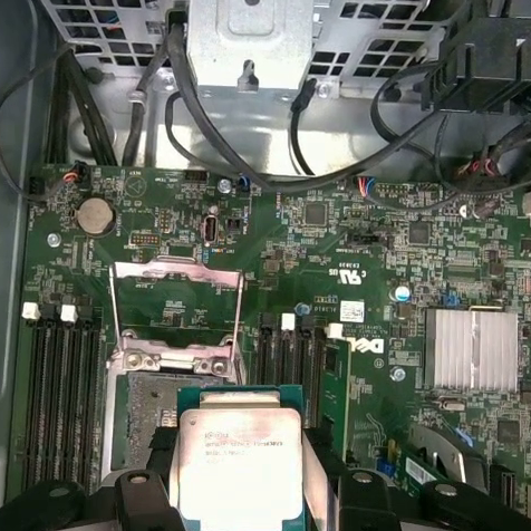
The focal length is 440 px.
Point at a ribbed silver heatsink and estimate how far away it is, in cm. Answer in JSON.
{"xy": [469, 349], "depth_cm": 23.1}
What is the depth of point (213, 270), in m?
0.244
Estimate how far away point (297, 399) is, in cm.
16.3
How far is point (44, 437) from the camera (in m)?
0.241
